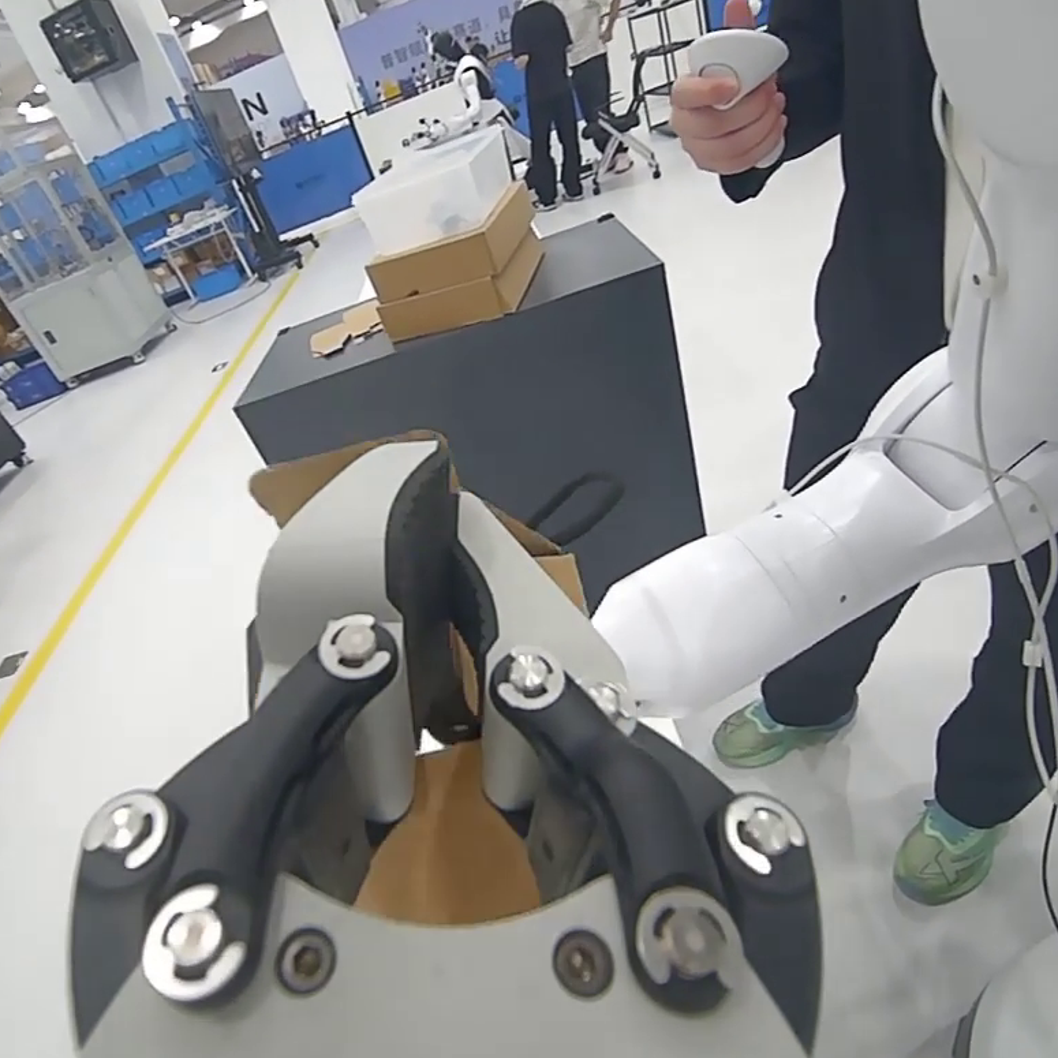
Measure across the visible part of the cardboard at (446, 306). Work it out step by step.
Actual span: about 28.3 cm
Edges: (388, 334), (539, 263)
Apparent span = sqrt((539 - 388)^2 + (334 - 263)^2) = 167 px
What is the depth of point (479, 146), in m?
0.983
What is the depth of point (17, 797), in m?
1.792
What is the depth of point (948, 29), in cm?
20.0
